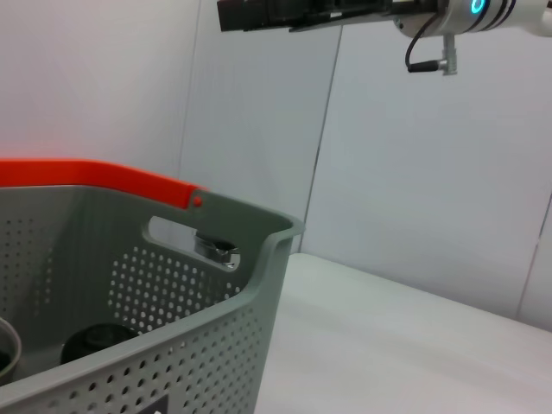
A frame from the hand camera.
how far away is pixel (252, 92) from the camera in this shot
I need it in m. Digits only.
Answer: 0.74
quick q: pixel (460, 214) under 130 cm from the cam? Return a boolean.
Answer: True
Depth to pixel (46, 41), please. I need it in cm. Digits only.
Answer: 45
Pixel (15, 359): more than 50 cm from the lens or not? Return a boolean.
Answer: False
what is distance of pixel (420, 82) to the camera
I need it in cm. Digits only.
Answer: 88
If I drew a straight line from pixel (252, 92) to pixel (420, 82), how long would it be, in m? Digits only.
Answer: 0.31
